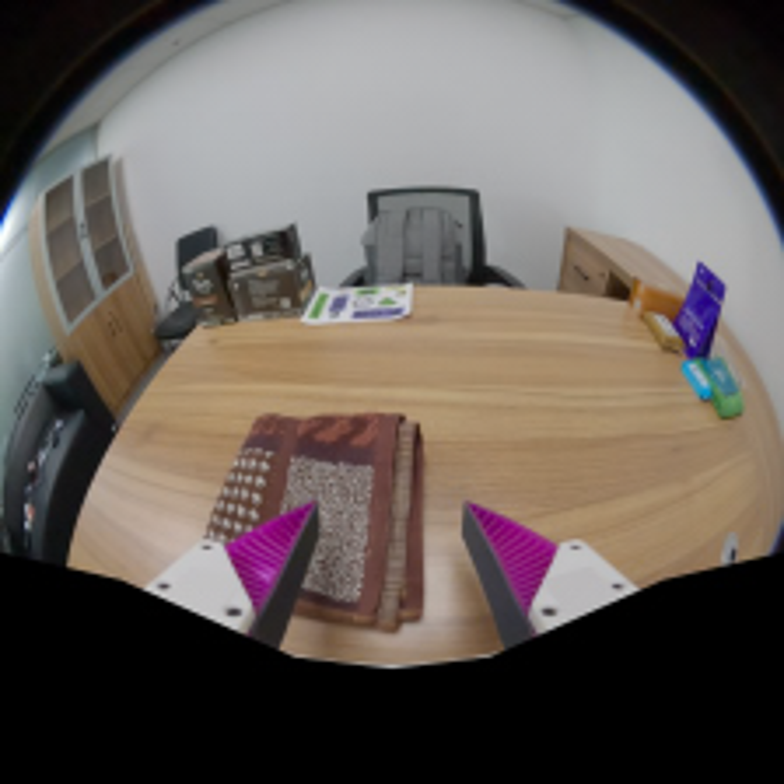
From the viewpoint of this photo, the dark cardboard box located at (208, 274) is 470 millimeters away.
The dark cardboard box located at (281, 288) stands 96 millimeters high.
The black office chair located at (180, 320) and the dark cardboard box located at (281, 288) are 1431 millimeters apart.
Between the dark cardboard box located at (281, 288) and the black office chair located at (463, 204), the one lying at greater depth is the black office chair.
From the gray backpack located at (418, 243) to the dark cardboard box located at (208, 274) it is 638 millimeters.
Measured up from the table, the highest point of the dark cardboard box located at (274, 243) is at 163 millimeters.
